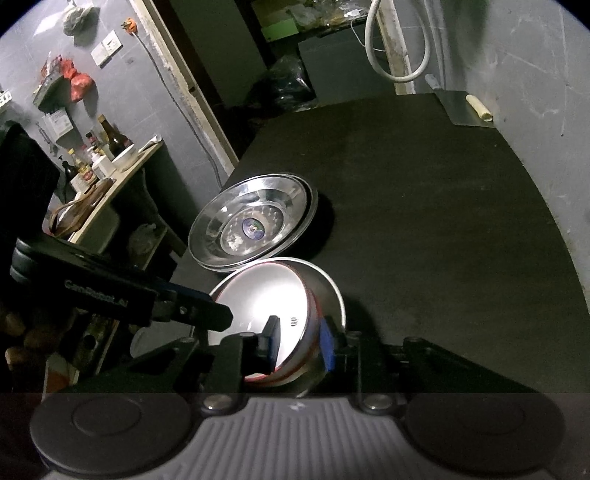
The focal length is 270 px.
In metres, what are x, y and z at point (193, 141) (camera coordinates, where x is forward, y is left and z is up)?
(0.987, 0.434, 0.473)

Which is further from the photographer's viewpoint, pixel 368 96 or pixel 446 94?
pixel 368 96

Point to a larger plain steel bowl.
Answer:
[328, 292]

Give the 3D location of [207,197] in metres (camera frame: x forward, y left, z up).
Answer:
(1.226, 0.439, 0.286)

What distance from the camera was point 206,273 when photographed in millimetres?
336

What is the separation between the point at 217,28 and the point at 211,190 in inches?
48.24

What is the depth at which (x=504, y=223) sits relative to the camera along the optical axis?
0.745 feet

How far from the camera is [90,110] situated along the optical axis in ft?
2.860

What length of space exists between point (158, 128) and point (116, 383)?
1186 mm

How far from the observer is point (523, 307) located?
6.77 inches

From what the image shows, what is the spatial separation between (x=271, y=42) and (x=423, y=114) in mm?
1750

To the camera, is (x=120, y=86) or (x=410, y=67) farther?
(x=120, y=86)

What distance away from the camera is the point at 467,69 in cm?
37.7

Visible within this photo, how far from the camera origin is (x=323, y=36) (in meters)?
0.873

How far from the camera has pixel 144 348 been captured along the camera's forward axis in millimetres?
280

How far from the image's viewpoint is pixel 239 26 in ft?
4.618

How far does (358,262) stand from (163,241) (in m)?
1.269

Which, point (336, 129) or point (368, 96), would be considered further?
point (368, 96)
